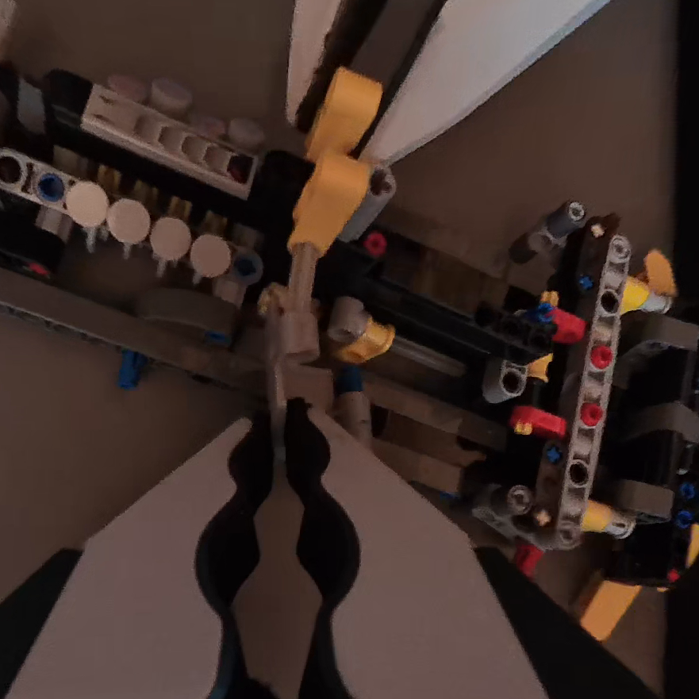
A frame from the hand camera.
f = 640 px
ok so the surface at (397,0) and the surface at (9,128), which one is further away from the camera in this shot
surface at (397,0)

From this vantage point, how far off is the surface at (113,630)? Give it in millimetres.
73

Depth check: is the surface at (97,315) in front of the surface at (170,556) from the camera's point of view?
No.

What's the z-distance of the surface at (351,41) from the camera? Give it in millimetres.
131

